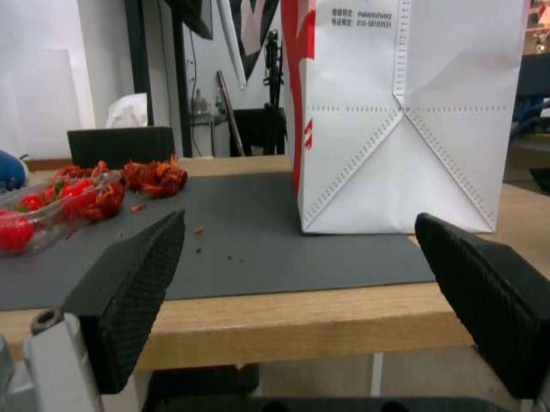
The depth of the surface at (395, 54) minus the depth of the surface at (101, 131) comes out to -440 mm.
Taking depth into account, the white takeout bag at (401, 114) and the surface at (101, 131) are 714 mm apart.
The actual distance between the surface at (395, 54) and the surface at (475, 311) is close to 222 mm.
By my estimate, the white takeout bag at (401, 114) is 267 mm from the camera.
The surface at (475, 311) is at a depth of 87 mm.
